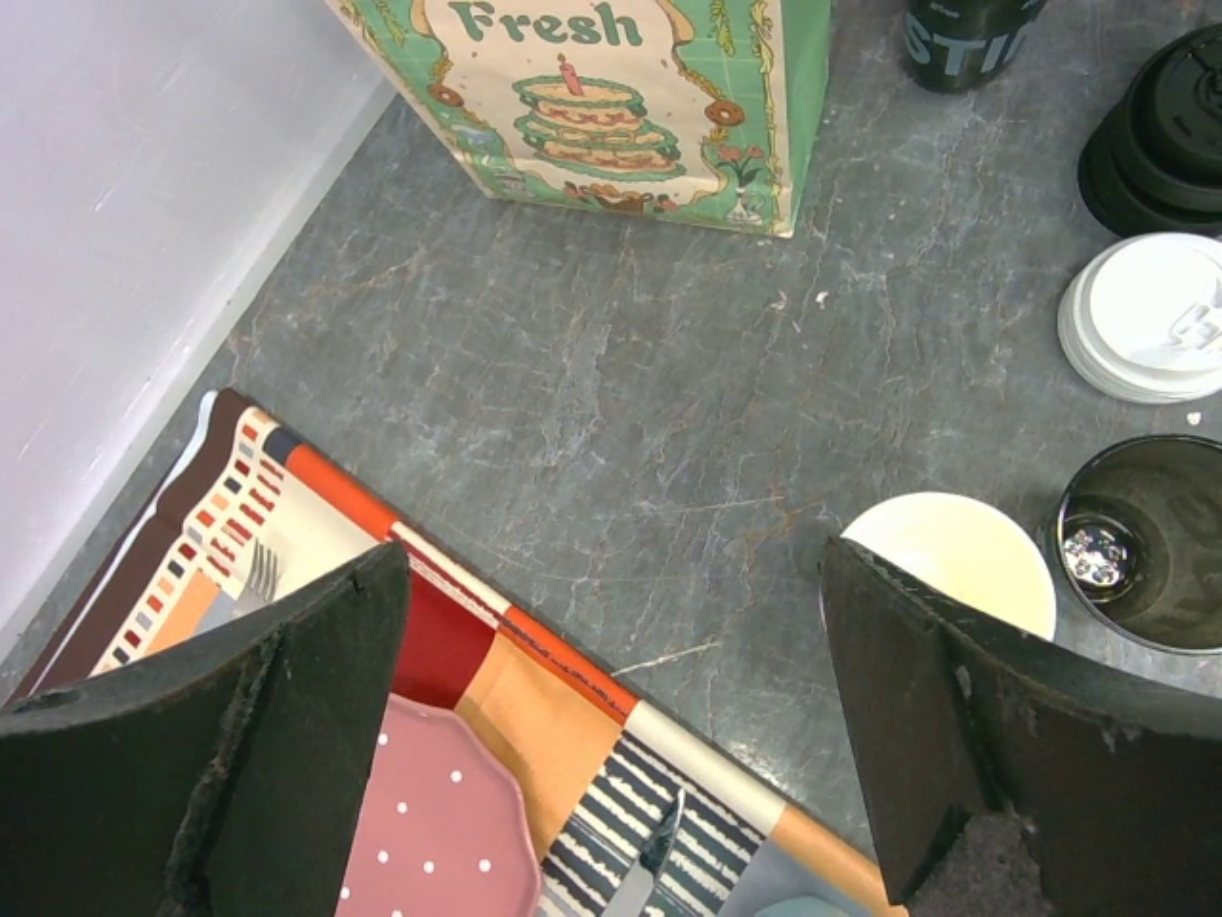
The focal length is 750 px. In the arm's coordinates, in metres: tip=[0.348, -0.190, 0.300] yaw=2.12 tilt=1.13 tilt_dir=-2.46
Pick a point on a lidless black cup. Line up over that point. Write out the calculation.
Lidless black cup: pixel (1146, 545)
Spot straight below the gripper: (755, 608)
Gap right in the image ~ 0.199 m
Gap up in the image ~ 0.027 m
Image right, in the arm's axes = (cos(yaw), sin(yaw)) = (cos(2.12), sin(2.12)) = (-0.522, 0.853)
Image up, in the arm's axes = (-sin(yaw), cos(yaw)) = (-0.853, -0.522)
Move = gap right * image right + gap up * image up = 0.199 * (-0.522, 0.853) + 0.027 * (-0.853, -0.522) = (-0.127, 0.156) m
New position = tip + move = (0.348, -0.190) + (-0.127, 0.156) = (0.221, -0.034) m
Distance to move = sqrt((-0.127)**2 + 0.156**2) = 0.201 m
Lined up to begin with (within 0.02 m)? 0.201 >= 0.02, so no
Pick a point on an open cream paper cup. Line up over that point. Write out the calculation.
Open cream paper cup: pixel (949, 553)
Spot straight below the gripper: (755, 608)
Gap right in the image ~ 0.090 m
Gap up in the image ~ 0.017 m
Image right, in the arm's axes = (cos(yaw), sin(yaw)) = (cos(2.12), sin(2.12)) = (-0.522, 0.853)
Image up, in the arm's axes = (-sin(yaw), cos(yaw)) = (-0.853, -0.522)
Move = gap right * image right + gap up * image up = 0.090 * (-0.522, 0.853) + 0.017 * (-0.853, -0.522) = (-0.061, 0.068) m
New position = tip + move = (0.348, -0.190) + (-0.061, 0.068) = (0.287, -0.122) m
Distance to move = sqrt((-0.061)**2 + 0.068**2) = 0.091 m
Lined up to begin with (within 0.02 m)? 0.091 >= 0.02, so no
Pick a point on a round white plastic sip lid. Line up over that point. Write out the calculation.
Round white plastic sip lid: pixel (1146, 316)
Spot straight below the gripper: (755, 608)
Gap right in the image ~ 0.205 m
Gap up in the image ~ 0.140 m
Image right, in the arm's axes = (cos(yaw), sin(yaw)) = (cos(2.12), sin(2.12)) = (-0.522, 0.853)
Image up, in the arm's axes = (-sin(yaw), cos(yaw)) = (-0.853, -0.522)
Move = gap right * image right + gap up * image up = 0.205 * (-0.522, 0.853) + 0.140 * (-0.853, -0.522) = (-0.226, 0.102) m
New position = tip + move = (0.348, -0.190) + (-0.226, 0.102) = (0.122, -0.088) m
Distance to move = sqrt((-0.226)**2 + 0.102**2) = 0.248 m
Lined up to begin with (within 0.02 m)? 0.248 >= 0.02, so no
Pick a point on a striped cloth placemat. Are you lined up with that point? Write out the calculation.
Striped cloth placemat: pixel (287, 507)
Spot straight below the gripper: (755, 608)
Gap right in the image ~ -0.302 m
Gap up in the image ~ 0.069 m
Image right, in the arm's axes = (cos(yaw), sin(yaw)) = (cos(2.12), sin(2.12)) = (-0.522, 0.853)
Image up, in the arm's axes = (-sin(yaw), cos(yaw)) = (-0.853, -0.522)
Move = gap right * image right + gap up * image up = -0.302 * (-0.522, 0.853) + 0.069 * (-0.853, -0.522) = (0.099, -0.294) m
New position = tip + move = (0.348, -0.190) + (0.099, -0.294) = (0.447, -0.484) m
Distance to move = sqrt(0.099**2 + (-0.294)**2) = 0.310 m
Lined up (within 0.02 m)? 0.310 >= 0.02, so no
